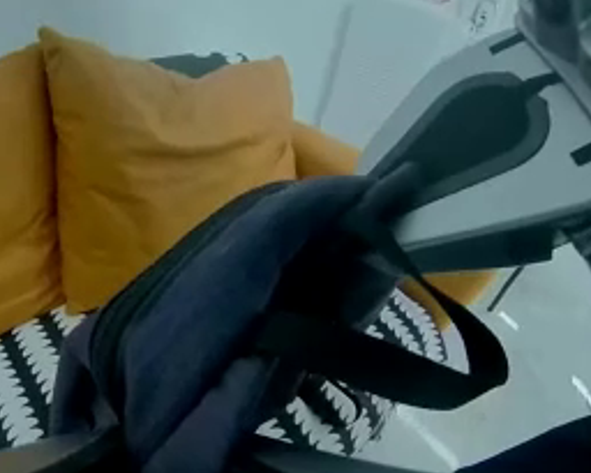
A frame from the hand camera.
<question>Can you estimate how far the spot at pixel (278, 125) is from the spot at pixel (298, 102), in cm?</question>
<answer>As the crow flies, the spot at pixel (298, 102) to the spot at pixel (278, 125) is 48.6 centimetres.</answer>
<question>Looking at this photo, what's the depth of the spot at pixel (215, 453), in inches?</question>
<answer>The spot at pixel (215, 453) has a depth from the camera of 2.8 inches.</answer>
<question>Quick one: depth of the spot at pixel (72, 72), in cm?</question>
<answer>The estimated depth of the spot at pixel (72, 72) from the camera is 33.0 centimetres.</answer>
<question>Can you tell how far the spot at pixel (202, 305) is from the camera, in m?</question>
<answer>Looking through the camera, the spot at pixel (202, 305) is about 0.076 metres away.</answer>
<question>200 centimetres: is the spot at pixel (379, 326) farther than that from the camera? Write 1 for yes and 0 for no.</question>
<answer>0</answer>
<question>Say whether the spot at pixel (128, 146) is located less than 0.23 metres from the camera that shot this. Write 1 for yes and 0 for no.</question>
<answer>0</answer>
